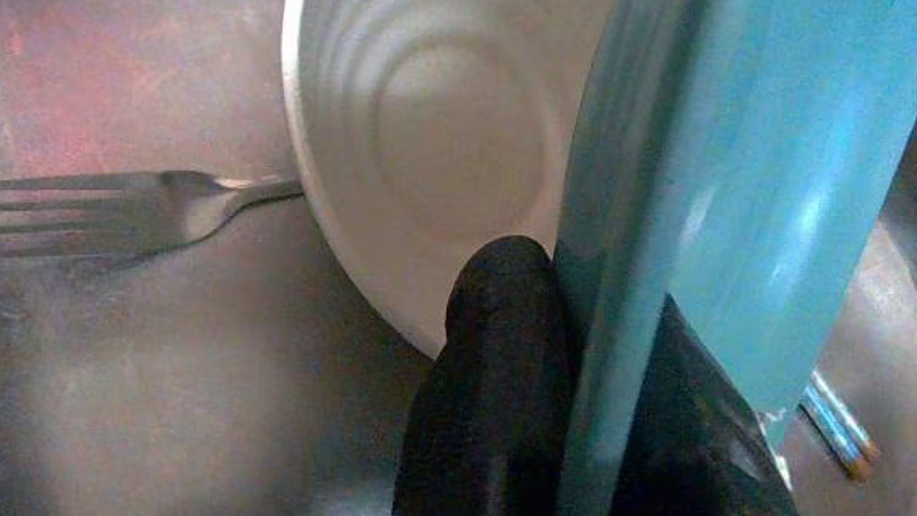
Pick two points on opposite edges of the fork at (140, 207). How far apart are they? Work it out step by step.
True span ≈ 2.1 cm
Opposite edges: (139, 172), (143, 253)
Span in pixels = √((143 − 139)² + (253 − 172)²) = 81 px
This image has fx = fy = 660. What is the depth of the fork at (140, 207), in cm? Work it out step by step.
Distance = focal length × true span ÷ span in pixels = 660 × 2.1 ÷ 81 = 17.1 cm
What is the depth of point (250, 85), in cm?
18.7
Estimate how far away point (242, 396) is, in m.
0.161
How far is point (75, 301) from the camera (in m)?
0.155
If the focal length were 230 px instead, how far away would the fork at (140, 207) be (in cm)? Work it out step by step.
Distance = focal length × true span ÷ span in pixels = 230 × 2.1 ÷ 81 = 6.0 cm
